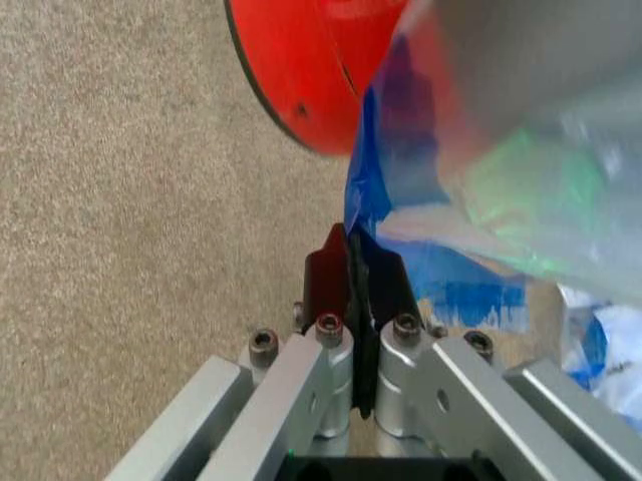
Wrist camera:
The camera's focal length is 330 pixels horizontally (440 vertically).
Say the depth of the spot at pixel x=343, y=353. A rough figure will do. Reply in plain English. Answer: The camera is separated from the spot at pixel x=343, y=353 by 0.09m.
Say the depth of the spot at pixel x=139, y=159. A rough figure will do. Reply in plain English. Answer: The camera is separated from the spot at pixel x=139, y=159 by 0.35m.
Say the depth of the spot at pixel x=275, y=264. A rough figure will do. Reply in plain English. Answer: The camera is separated from the spot at pixel x=275, y=264 by 0.39m.
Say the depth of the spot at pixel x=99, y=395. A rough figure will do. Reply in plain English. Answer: The camera is separated from the spot at pixel x=99, y=395 by 0.30m.
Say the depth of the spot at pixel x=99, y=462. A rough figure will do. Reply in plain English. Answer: The camera is separated from the spot at pixel x=99, y=462 by 0.29m.
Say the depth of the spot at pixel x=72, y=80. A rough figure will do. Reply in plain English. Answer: The camera is separated from the spot at pixel x=72, y=80 by 0.33m.
